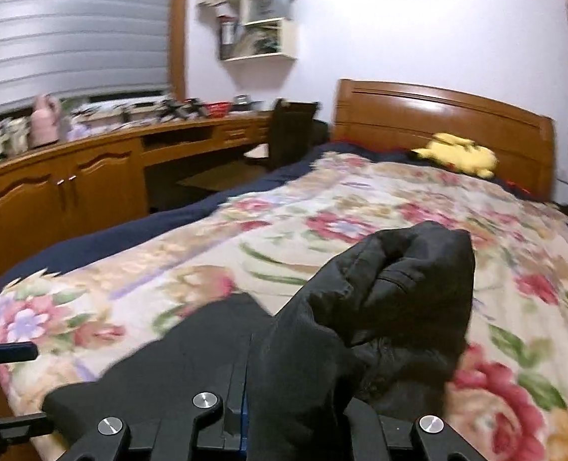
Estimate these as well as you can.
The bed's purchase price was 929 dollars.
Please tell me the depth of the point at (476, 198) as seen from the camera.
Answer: Approximately 1.27 m
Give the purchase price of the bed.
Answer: 929 dollars
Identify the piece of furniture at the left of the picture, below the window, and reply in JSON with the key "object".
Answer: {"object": "wooden cabinet desk"}
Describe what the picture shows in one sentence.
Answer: A bedroom with a floral-covered bed and a wooden headboard, a wooden cabinet desk along the wall by a window, and dark fabric and black gripper parts in the foreground.
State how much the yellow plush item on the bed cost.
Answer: Can't tell from the photo.
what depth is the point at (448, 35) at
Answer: Approximately 1.50 m
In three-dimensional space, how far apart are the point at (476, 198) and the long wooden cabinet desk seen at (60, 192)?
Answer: Approximately 1.71 m
